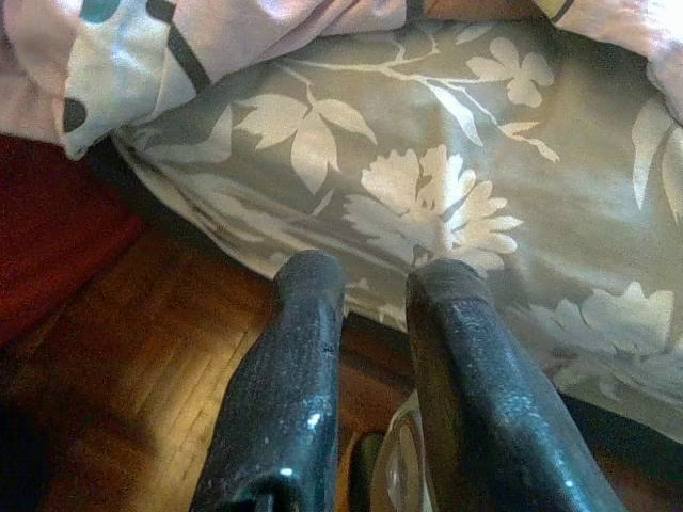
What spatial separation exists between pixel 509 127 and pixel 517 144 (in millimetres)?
10

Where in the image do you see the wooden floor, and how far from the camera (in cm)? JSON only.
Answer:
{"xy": [139, 364], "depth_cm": 59.2}

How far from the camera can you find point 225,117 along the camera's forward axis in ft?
0.858

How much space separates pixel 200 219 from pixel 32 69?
0.553ft

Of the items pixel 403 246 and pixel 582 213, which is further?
pixel 403 246

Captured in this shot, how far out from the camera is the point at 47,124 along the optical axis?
0.962 ft

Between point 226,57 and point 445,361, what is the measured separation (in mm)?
213

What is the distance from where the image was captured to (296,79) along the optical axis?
0.245 metres

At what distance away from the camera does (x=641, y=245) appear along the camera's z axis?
0.227 metres

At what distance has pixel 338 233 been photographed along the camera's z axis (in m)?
0.308

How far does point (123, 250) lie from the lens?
636 mm

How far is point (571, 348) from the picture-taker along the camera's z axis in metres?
0.282

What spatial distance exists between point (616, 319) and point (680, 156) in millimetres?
93

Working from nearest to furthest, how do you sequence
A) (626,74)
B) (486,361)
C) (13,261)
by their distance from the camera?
(486,361)
(626,74)
(13,261)

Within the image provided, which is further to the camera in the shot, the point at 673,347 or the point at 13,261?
the point at 13,261

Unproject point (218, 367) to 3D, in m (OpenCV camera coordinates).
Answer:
(-0.174, 0.155, 0.593)

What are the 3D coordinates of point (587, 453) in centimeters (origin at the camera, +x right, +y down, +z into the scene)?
(3.2, 2.6, 5.5)

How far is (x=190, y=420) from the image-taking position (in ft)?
1.878
